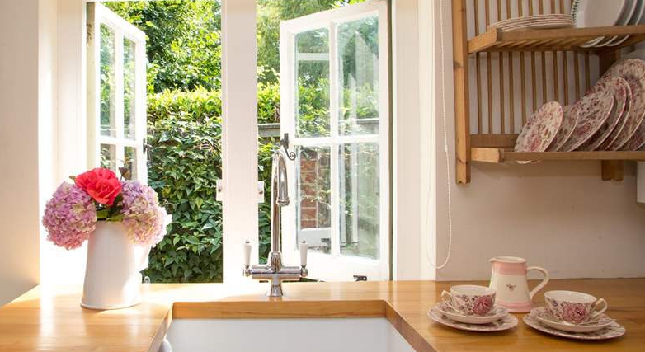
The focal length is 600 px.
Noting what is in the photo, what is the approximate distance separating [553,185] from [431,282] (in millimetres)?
453

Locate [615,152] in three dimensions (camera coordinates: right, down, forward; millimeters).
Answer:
(705, -55, 1514)

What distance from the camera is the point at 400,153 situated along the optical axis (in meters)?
1.88

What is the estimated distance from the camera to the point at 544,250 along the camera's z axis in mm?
1802

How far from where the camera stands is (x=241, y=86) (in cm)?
187

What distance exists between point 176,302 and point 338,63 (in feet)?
3.27

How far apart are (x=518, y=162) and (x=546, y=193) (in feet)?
0.47

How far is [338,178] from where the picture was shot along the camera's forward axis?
2.04 meters

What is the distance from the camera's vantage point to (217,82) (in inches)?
193

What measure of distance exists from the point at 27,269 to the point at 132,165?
58 cm

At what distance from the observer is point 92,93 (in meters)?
1.89

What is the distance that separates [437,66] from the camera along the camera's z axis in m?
1.77

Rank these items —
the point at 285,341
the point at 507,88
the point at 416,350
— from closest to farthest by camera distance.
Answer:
the point at 416,350
the point at 285,341
the point at 507,88

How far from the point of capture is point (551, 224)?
71.2 inches

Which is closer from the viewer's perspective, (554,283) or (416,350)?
(416,350)

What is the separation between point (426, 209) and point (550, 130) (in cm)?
43

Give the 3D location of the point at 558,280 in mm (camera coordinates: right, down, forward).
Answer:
(683, 307, 1785)

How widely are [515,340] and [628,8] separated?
0.94m

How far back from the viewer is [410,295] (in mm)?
1595

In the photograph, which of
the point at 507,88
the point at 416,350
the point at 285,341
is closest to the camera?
the point at 416,350

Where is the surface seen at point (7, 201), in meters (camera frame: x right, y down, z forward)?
(-0.91, 0.07, 1.65)

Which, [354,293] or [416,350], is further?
[354,293]

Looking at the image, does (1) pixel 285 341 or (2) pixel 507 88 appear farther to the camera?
(2) pixel 507 88
